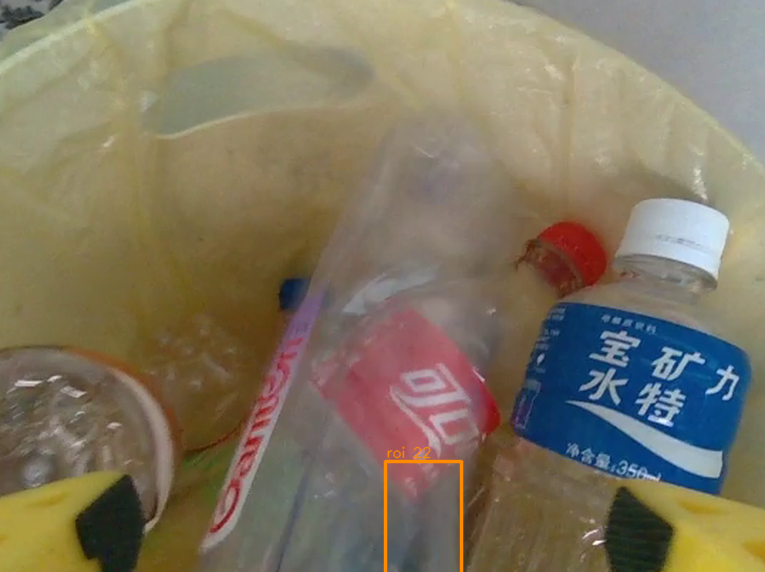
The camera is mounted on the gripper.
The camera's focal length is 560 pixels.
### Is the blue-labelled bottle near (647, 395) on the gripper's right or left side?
right

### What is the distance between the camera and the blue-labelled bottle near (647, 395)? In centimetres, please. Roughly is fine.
16

